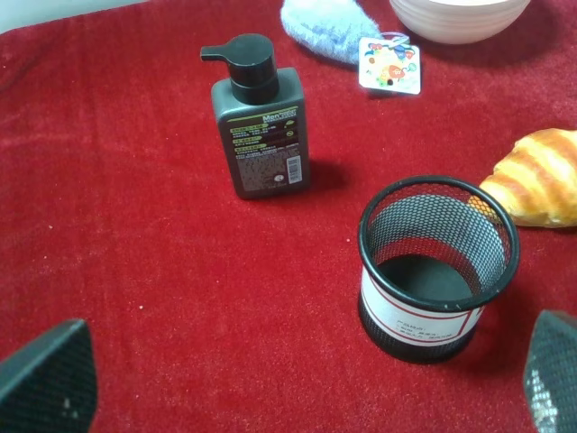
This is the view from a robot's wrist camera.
1. Determine whether the gripper is lined up with the grey pump bottle at (259, 103) to a tolerance of 10 millimeters. True or false?
False
2. Tell me whether the jaws would still fall short of the grey pump bottle at (259, 103) once pushed 200 millimeters along their axis. True or false?
True
